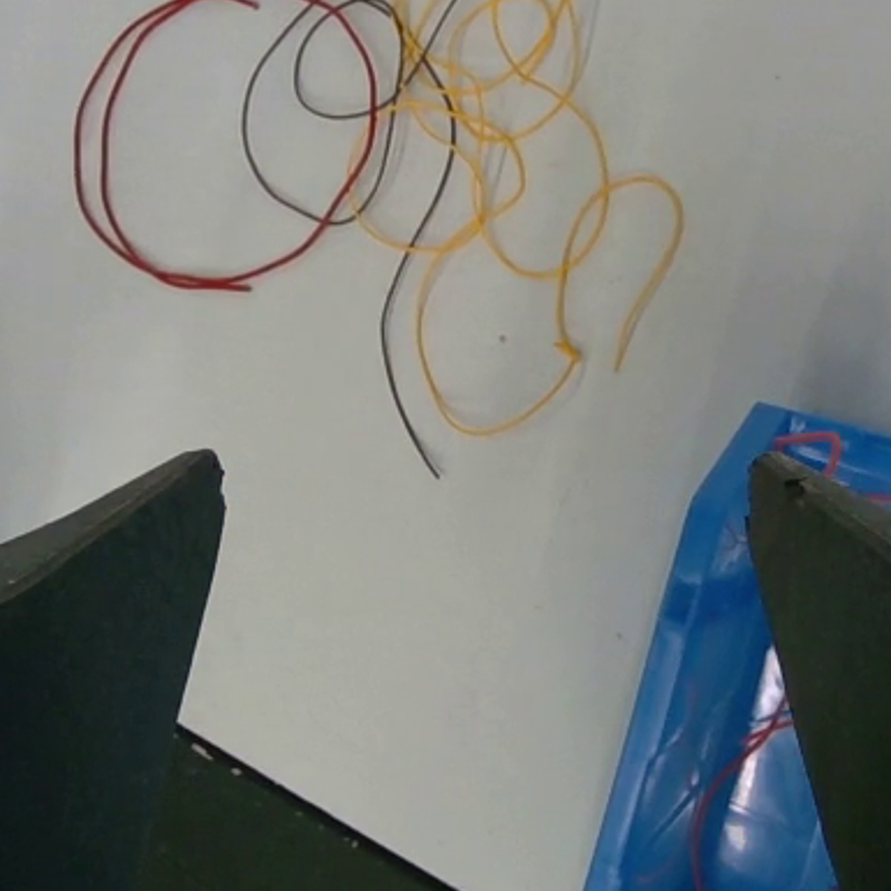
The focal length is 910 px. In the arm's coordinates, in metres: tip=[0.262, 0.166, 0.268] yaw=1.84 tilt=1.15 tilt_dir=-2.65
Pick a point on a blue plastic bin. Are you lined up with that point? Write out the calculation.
Blue plastic bin: pixel (753, 855)
Where the gripper would land if lowered straight down: (699, 504)
Gap right in the picture ≈ -0.014 m, after correcting for the viewing angle (in raw pixels, the point is right of the landing spot)
Gap up in the picture ≈ -0.130 m
Picture right, in the arm's axes = (cos(yaw), sin(yaw)) = (cos(1.84), sin(1.84)) = (-0.266, 0.964)
Picture up, in the arm's axes = (-sin(yaw), cos(yaw)) = (-0.964, -0.266)
Move = gap right × picture right + gap up × picture up = -0.014 × (-0.266, 0.964) + (-0.130) × (-0.964, -0.266) = (0.129, 0.021) m
Target = tip + move = (0.262, 0.166) + (0.129, 0.021) = (0.391, 0.187) m
Distance to move = √(0.129² + 0.021²) = 0.131 m
Lined up (within 0.02 m)? 0.131 ≥ 0.02, so no
